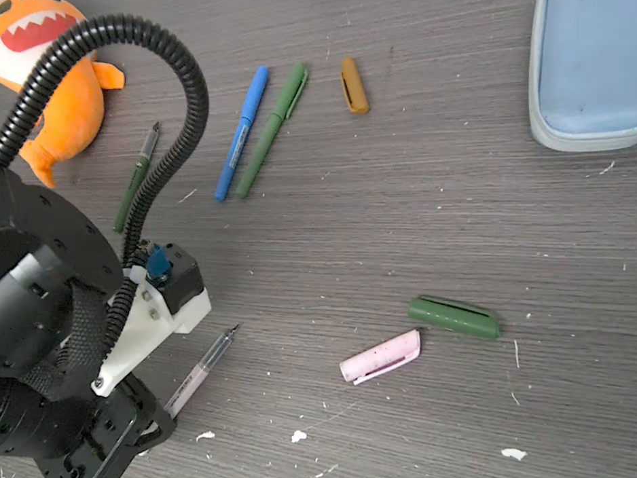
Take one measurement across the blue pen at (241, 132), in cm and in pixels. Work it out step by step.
Real span ≈ 14.1 cm
Opposite edges: (219, 201), (264, 66)
Span in the image = sqrt((264 - 219)^2 + (201 - 66)^2) = 142 px
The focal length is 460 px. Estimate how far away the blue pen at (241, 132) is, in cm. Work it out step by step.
Distance = focal length * real span / span in the image = 460 * 14.1 / 142 = 45.7 cm
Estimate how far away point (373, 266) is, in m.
0.348
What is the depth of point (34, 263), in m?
0.167
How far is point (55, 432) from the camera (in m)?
0.250
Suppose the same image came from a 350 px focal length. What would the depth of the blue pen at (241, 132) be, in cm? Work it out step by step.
Distance = focal length * real span / span in the image = 350 * 14.1 / 142 = 34.8 cm
